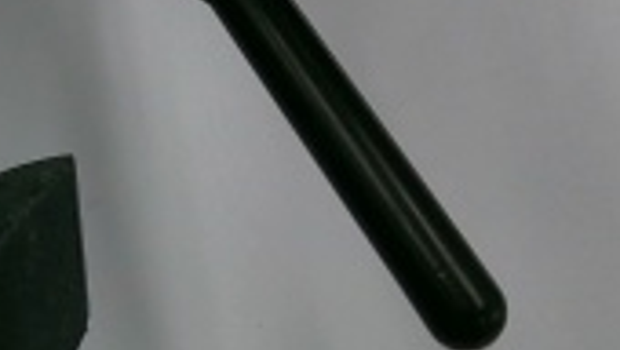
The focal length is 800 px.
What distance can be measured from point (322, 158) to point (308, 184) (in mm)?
101

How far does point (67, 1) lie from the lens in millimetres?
212

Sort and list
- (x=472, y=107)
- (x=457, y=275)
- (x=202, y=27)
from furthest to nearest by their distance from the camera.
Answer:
(x=472, y=107) > (x=202, y=27) > (x=457, y=275)

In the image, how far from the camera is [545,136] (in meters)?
0.25

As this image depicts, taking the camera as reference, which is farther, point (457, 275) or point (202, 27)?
point (202, 27)

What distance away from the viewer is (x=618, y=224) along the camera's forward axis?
0.26 metres

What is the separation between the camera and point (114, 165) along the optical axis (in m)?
0.20

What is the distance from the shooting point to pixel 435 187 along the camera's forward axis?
23.5cm

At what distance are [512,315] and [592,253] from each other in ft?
0.12

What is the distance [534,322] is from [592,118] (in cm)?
7.4

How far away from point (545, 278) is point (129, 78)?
13.5cm

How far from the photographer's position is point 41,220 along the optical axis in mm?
85

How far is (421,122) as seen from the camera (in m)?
0.24

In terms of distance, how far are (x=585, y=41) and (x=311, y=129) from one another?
0.18 meters

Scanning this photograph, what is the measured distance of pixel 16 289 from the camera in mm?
78

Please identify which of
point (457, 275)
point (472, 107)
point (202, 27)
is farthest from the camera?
point (472, 107)

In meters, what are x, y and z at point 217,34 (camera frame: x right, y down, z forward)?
(-0.026, -0.040, 0.224)

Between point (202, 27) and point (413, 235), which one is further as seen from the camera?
point (202, 27)

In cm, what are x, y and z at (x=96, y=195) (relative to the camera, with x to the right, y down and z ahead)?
(-5.4, 0.5, 20.1)

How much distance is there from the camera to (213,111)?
21.8 cm

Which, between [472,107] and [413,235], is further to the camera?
[472,107]

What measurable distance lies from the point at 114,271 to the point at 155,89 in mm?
50

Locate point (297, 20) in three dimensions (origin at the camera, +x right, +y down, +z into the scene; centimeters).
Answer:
(-0.2, -2.5, 12.7)
